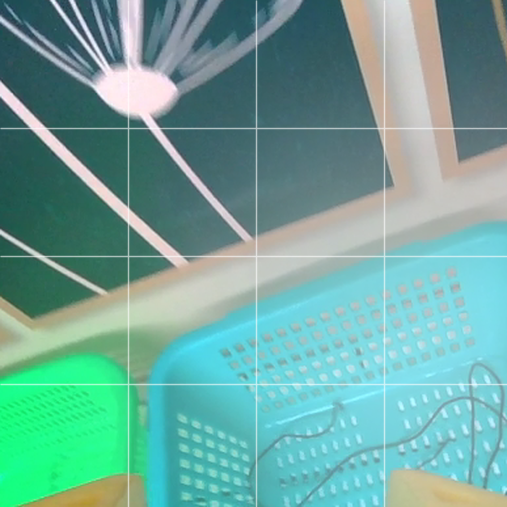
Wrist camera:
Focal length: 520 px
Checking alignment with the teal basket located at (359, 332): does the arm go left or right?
right
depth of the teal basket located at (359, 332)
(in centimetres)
35.6 centimeters
